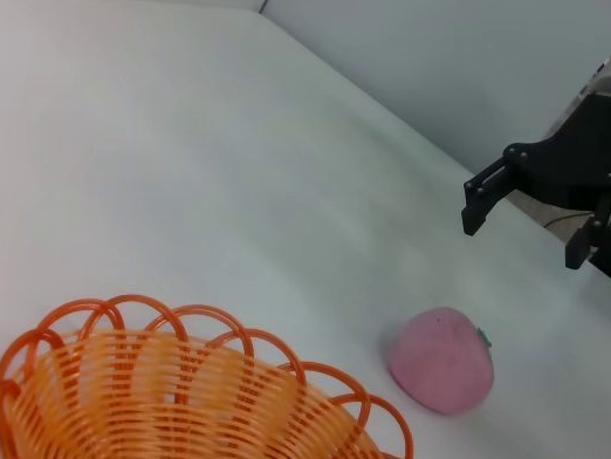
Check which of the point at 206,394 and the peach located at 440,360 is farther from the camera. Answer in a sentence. It's the peach located at 440,360.
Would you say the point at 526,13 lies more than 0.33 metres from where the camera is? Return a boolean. true
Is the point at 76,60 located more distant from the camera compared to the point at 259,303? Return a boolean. true
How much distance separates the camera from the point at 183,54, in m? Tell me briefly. About 0.647 metres.
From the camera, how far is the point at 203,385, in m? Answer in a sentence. It's roughly 0.289 metres from the lens.
